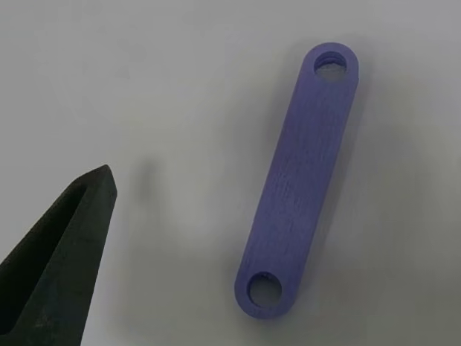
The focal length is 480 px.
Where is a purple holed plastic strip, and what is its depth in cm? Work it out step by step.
Position in the image: (323, 96)
Opposite edges: (257, 317), (339, 44)
Apparent span = sqrt((339 - 257)^2 + (317 - 44)^2) = 285 px
Real span: about 8.7 cm
Depth = focal length * real span / apparent span = 480 * 8.7 / 285 = 14.7 cm
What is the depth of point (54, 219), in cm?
9.8
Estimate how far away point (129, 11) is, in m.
0.172
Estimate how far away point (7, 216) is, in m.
0.159
